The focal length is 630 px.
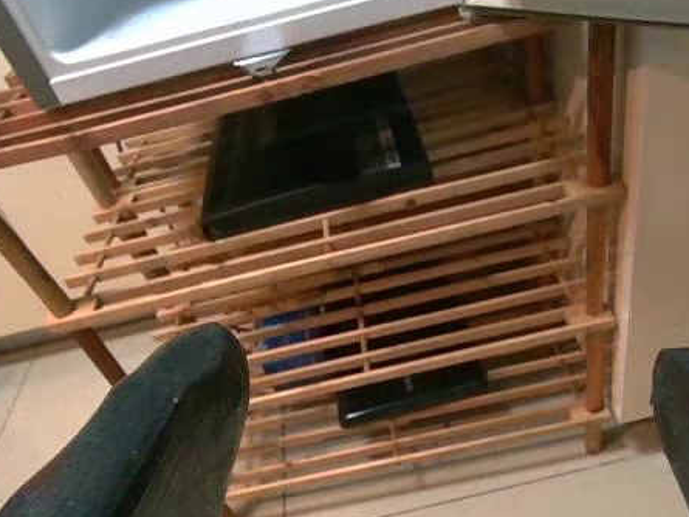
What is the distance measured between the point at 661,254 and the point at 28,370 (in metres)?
1.142

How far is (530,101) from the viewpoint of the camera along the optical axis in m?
0.709

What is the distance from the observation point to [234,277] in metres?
0.650

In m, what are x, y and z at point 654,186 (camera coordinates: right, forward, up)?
(0.283, 0.553, 0.066)

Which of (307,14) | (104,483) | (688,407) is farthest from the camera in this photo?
(307,14)

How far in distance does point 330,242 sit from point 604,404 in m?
0.447

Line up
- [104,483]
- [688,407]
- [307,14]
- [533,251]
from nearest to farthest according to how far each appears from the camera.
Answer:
[104,483] < [688,407] < [307,14] < [533,251]

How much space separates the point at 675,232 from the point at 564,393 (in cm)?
36.7

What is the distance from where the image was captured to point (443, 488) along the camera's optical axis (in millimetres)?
849

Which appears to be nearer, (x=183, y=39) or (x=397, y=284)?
(x=183, y=39)

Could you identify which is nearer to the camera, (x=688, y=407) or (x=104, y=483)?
(x=104, y=483)

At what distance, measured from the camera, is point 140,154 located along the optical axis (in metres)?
0.848

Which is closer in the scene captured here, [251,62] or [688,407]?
[688,407]

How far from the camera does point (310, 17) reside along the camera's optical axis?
53.7 centimetres

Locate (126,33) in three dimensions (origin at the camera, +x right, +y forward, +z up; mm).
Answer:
(-193, 594, 200)

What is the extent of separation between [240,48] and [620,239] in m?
0.405

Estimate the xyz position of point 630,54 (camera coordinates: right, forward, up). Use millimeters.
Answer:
(234, 501, 167)

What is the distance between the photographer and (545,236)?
0.787m

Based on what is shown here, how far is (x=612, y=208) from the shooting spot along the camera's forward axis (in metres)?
0.601

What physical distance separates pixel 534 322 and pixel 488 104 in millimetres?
272

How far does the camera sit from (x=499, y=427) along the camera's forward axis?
87.9 cm

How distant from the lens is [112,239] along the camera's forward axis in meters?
0.752
